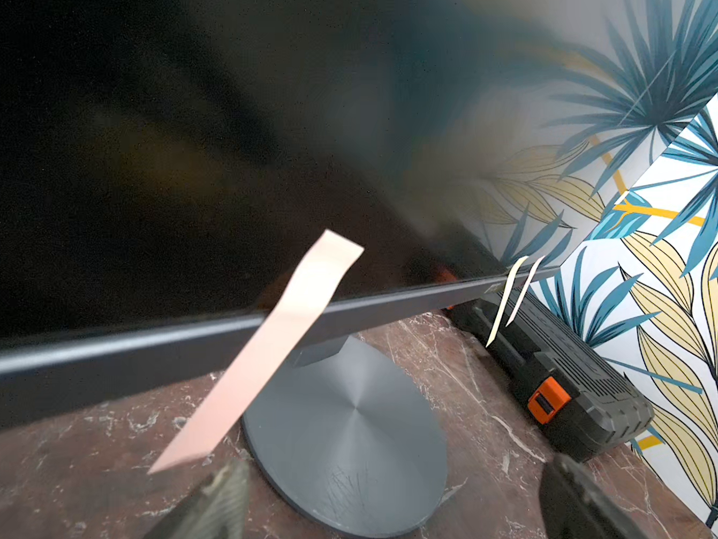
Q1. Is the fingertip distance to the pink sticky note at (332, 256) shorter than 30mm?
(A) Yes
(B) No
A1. (B)

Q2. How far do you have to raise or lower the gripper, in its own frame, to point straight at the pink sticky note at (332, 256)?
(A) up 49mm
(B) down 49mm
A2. (A)

